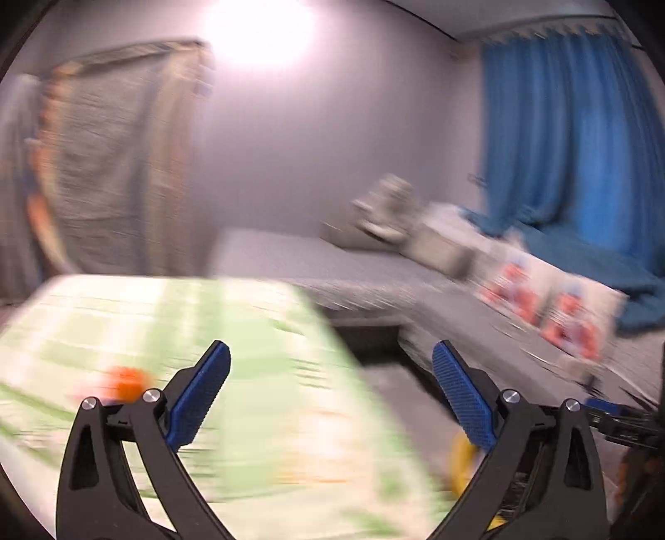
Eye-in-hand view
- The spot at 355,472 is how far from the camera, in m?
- 0.193 m
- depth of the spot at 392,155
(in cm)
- 204.9 cm
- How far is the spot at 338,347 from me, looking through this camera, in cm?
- 44.2 cm
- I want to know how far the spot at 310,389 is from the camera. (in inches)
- 12.1 in
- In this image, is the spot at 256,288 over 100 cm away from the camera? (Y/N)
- N
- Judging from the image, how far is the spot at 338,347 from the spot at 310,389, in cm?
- 14.1 cm
